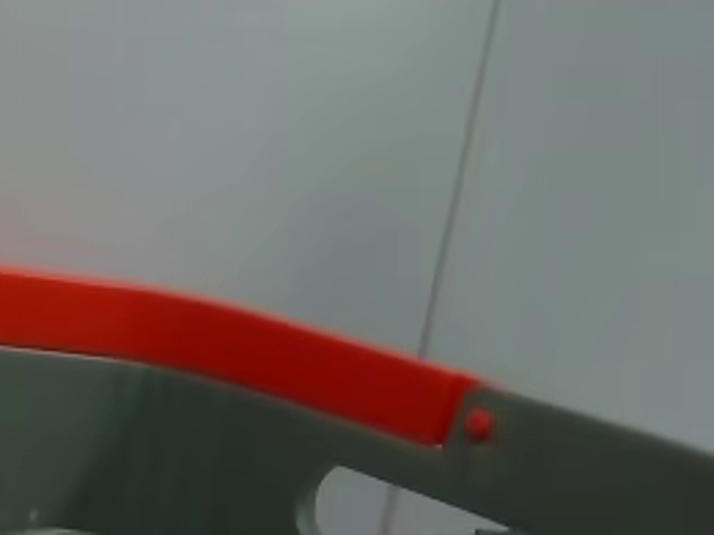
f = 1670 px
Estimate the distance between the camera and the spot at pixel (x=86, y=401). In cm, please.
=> 53.2 cm
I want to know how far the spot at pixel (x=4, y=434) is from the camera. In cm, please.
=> 51.3 cm
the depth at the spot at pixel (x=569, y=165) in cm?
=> 77.9 cm
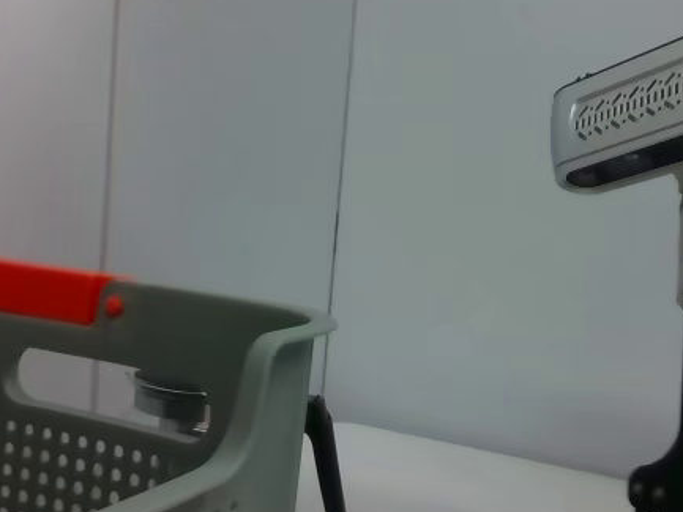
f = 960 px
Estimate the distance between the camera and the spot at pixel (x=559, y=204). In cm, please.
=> 89.1 cm
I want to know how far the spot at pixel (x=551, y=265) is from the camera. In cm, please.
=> 89.8 cm
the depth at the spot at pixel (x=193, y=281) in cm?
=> 73.8 cm
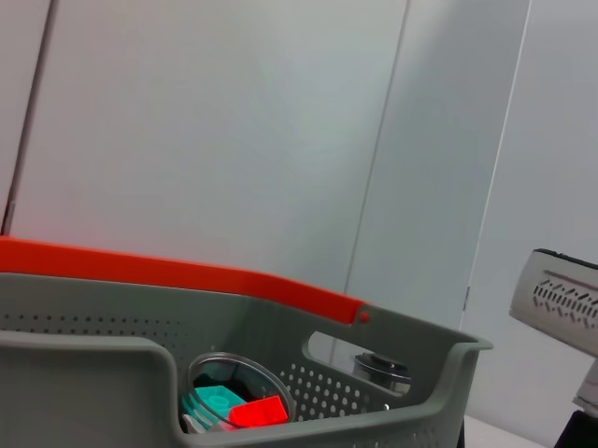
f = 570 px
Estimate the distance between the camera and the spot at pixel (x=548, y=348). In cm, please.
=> 90.9 cm
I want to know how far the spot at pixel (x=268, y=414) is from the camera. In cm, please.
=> 34.5 cm
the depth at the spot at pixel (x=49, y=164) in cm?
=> 41.7 cm
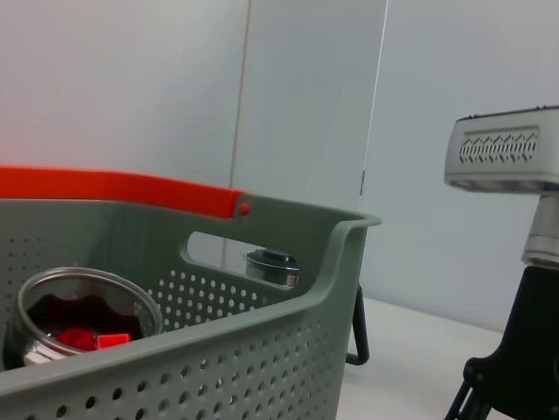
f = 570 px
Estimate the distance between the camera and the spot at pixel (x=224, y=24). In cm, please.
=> 59.8 cm
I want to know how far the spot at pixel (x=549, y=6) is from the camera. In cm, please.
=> 81.8 cm
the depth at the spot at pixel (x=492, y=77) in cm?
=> 86.2 cm
